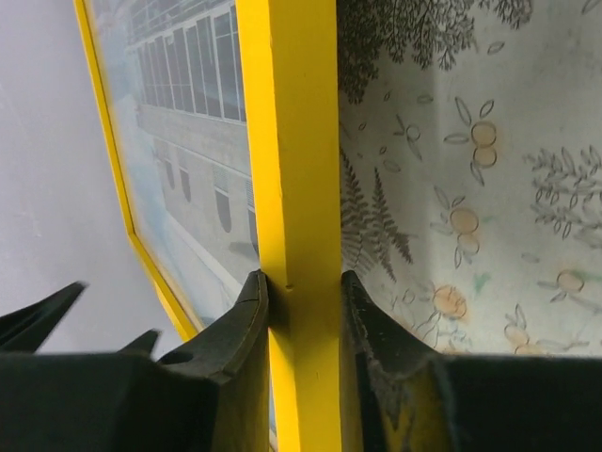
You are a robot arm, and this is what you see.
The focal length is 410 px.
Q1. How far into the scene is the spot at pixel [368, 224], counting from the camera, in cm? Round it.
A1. 21

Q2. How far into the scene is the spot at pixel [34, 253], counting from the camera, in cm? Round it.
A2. 57

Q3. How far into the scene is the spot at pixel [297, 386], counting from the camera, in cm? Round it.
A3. 14

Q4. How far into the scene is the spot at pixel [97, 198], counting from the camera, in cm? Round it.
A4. 60

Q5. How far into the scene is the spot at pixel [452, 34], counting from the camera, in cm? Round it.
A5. 14

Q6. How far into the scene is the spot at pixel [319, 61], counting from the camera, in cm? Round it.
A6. 11

